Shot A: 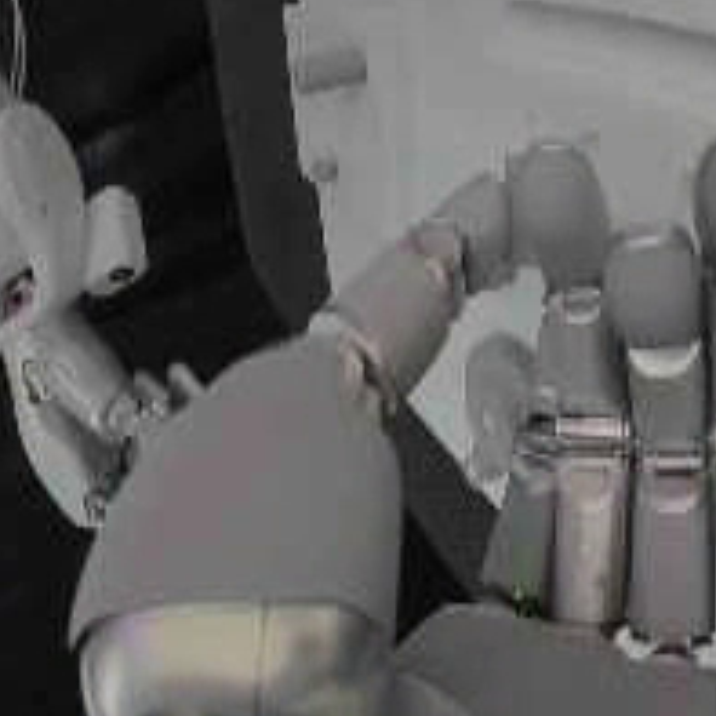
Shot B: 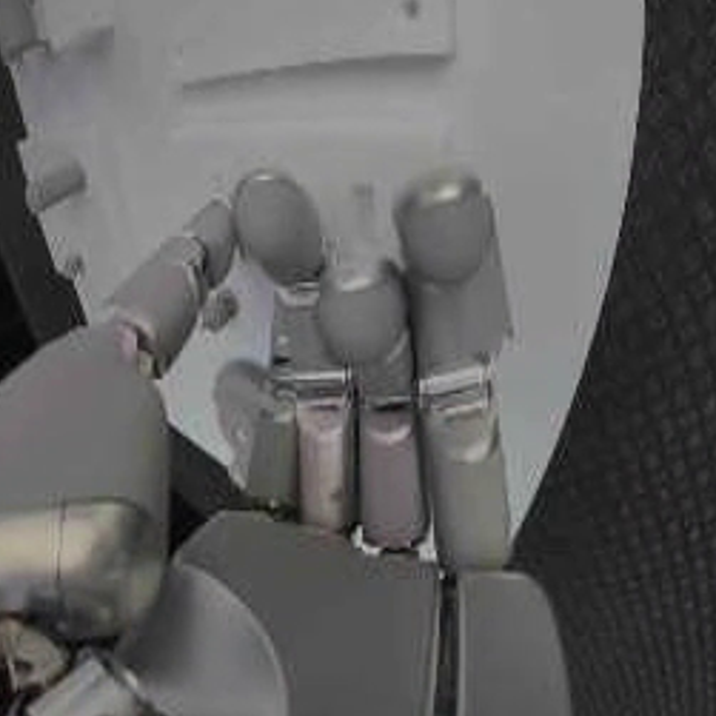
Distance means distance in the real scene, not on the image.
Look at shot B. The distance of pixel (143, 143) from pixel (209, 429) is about 6.8 in.
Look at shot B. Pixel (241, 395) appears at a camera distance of 7.8 in.
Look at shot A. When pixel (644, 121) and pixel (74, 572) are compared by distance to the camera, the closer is pixel (644, 121).
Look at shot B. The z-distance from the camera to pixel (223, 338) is 8.0 in.
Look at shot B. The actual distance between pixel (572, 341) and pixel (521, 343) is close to 0.7 in.
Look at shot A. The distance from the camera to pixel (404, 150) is 9.3 in.
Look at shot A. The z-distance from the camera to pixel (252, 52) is 18.3 in.
